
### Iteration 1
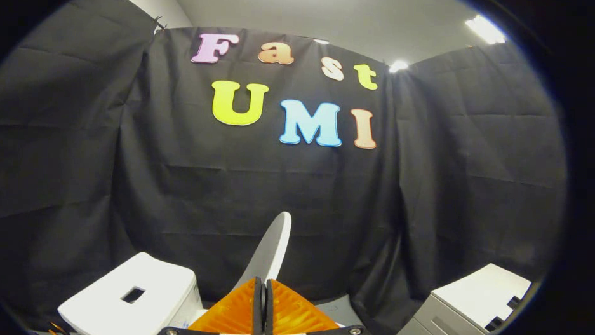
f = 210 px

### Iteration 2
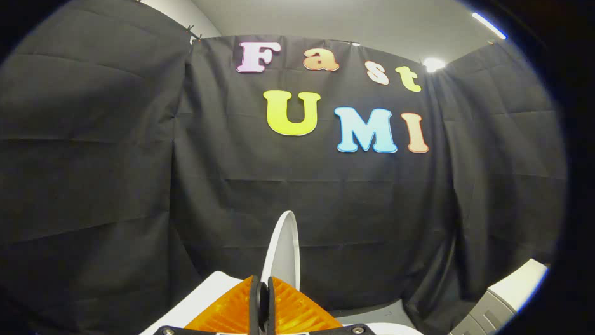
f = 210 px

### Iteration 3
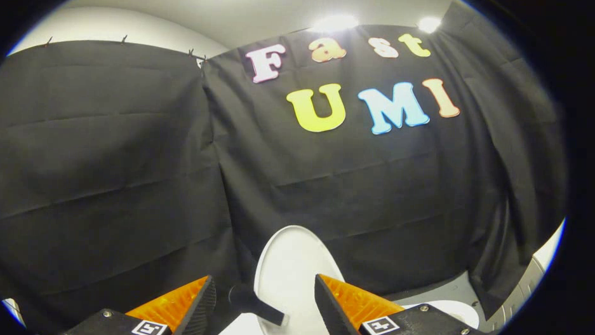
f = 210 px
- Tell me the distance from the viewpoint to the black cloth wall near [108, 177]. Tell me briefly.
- 0.544 m from the camera.
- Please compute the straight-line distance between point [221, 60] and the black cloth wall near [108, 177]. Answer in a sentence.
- The distance is about 1.239 m.
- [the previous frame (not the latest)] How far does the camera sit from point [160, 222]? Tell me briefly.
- 0.803 m, roughly.
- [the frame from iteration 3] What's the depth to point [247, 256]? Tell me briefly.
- 1.107 m or so.
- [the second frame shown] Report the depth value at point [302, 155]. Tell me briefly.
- 1.156 m.
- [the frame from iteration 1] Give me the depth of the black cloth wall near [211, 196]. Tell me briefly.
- About 1.028 m.
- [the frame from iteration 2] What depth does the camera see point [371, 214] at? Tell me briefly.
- About 1.145 m from the camera.
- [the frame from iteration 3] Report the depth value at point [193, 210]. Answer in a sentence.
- It's roughly 0.883 m from the lens.
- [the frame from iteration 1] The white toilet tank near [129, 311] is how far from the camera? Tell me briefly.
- Around 0.186 m.
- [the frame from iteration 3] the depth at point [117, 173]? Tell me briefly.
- 0.584 m.
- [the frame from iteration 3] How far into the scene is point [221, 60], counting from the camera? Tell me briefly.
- 1.301 m from the camera.
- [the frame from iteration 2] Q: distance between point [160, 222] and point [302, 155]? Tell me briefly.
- Just about 0.848 m.
